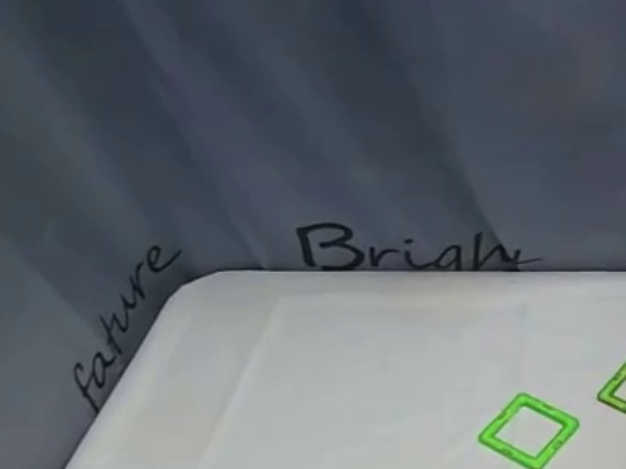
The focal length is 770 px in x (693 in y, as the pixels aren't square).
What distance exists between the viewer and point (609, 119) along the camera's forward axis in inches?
19.96

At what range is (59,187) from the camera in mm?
639

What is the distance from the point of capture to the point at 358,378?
60.4cm

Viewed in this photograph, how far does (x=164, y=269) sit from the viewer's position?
776mm

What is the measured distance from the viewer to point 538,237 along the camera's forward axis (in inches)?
24.21

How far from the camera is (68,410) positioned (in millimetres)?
645

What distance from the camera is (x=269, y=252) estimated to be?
0.734 m

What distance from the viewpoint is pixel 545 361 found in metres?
0.563

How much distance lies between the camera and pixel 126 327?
72.7 cm
